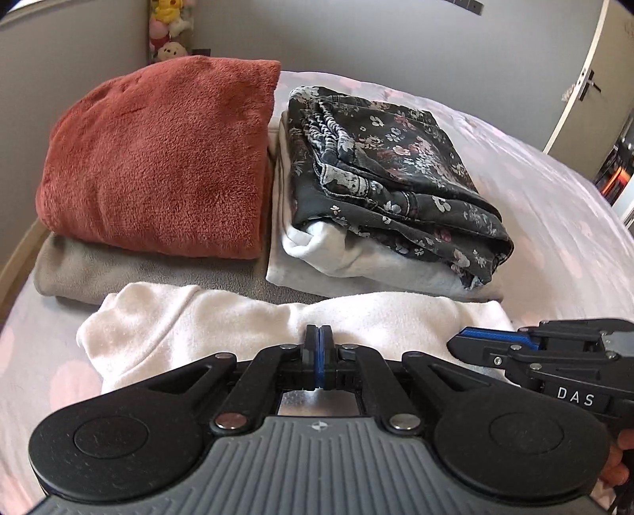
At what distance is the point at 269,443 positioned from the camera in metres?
0.050

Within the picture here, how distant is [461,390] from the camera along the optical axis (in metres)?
0.075

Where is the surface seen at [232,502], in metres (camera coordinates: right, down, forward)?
(-0.014, 0.039, 0.035)

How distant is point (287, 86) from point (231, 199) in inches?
27.16

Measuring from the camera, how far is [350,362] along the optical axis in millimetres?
99

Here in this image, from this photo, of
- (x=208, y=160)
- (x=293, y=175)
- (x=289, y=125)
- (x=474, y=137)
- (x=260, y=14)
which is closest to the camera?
(x=208, y=160)

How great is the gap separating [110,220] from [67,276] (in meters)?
0.093

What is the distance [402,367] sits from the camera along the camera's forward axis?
90 millimetres

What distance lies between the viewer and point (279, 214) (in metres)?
0.233

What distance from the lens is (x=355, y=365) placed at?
0.310ft

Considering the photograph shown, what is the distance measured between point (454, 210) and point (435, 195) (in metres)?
0.022

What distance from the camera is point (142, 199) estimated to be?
7.78 inches

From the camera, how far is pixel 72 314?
0.769 feet

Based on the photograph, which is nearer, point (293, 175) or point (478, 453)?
point (478, 453)

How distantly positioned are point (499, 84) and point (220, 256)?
1.978 metres

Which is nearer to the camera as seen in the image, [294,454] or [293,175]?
[294,454]

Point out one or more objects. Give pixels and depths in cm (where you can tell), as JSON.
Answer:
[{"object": "rust fleece", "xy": [159, 159], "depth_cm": 19.4}, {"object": "folded white sweatshirt", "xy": [238, 317]}, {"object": "pink-dotted bed", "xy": [555, 198], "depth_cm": 64.1}, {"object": "grey blanket", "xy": [79, 273], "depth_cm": 22.4}, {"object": "dark floral garment", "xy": [396, 170], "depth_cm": 24.9}]

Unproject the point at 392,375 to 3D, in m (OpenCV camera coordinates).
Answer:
(0.021, 0.032, 0.079)
